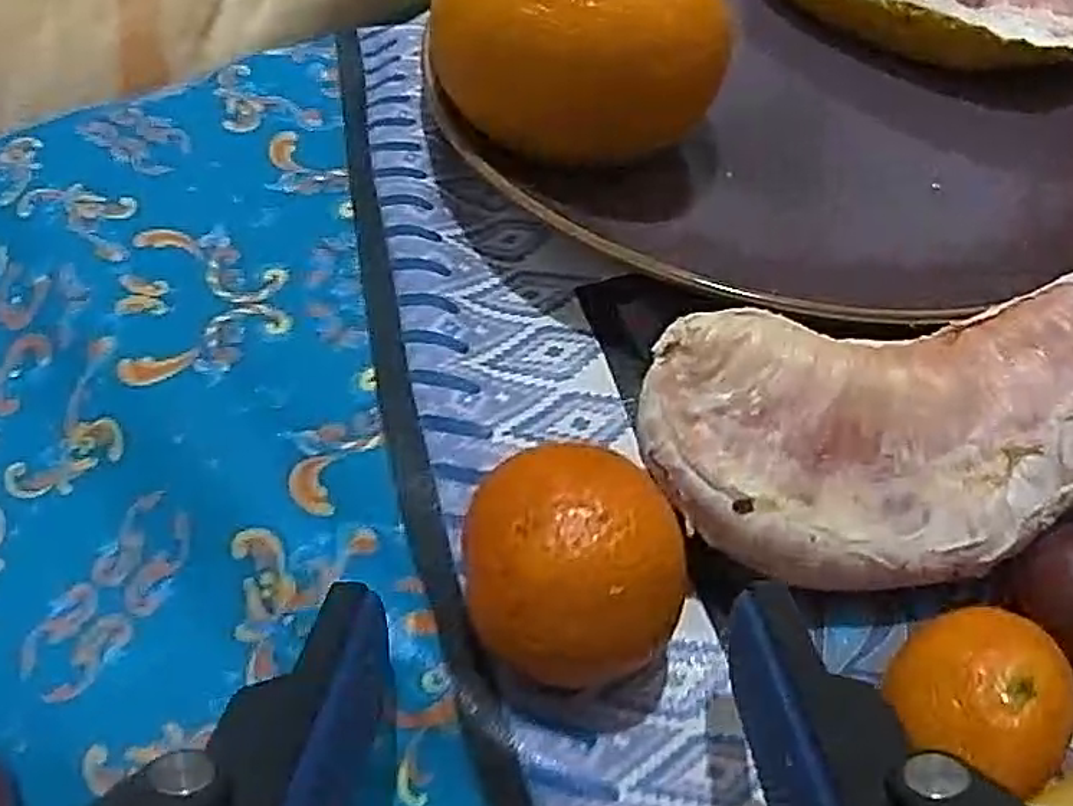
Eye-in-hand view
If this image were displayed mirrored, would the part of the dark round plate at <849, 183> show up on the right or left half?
Left

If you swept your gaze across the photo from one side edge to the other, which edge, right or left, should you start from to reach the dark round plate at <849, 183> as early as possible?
Right

